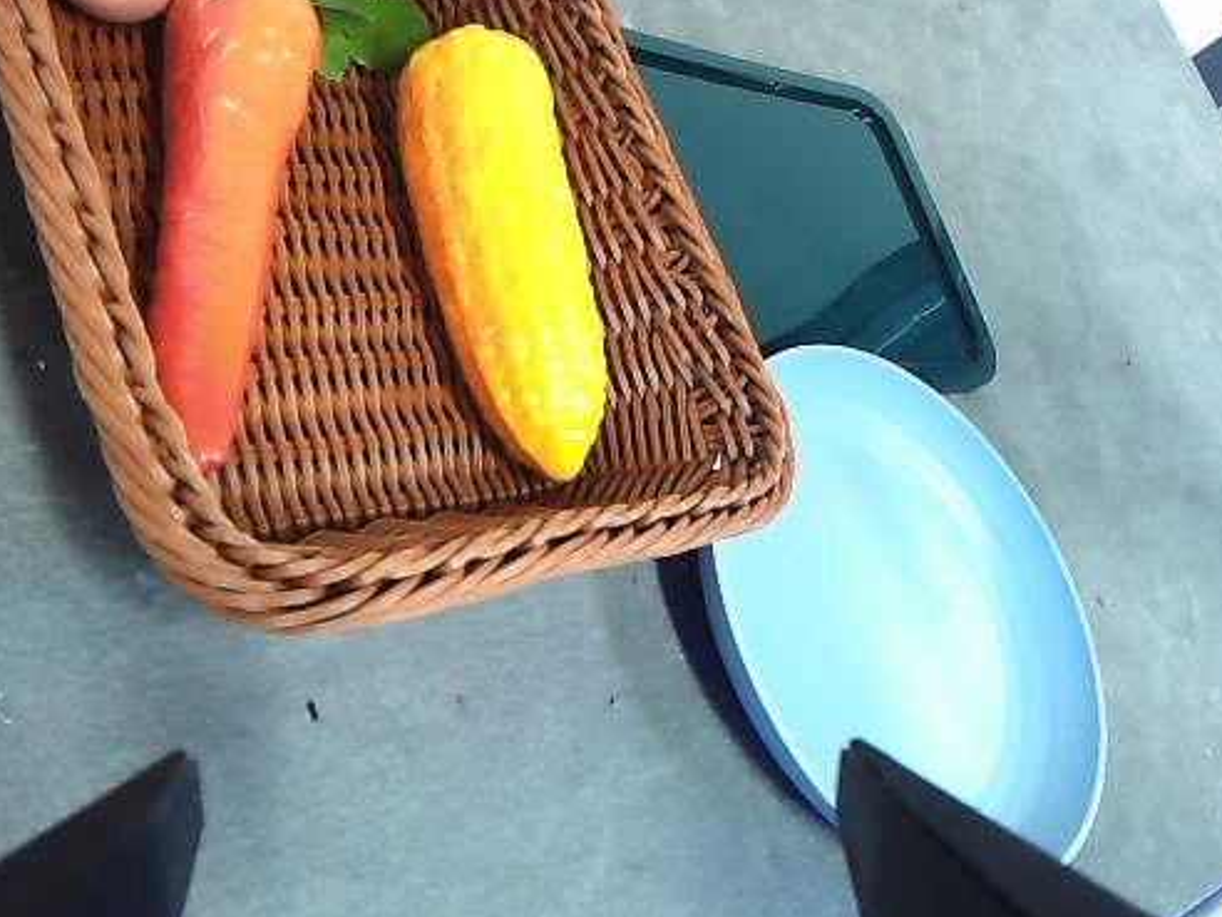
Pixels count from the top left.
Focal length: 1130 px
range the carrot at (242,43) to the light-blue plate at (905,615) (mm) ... 306
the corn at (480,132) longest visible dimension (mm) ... 133
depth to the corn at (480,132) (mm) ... 321
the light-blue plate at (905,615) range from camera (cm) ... 43.3
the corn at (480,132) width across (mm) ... 45
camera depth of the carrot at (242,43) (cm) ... 29.0
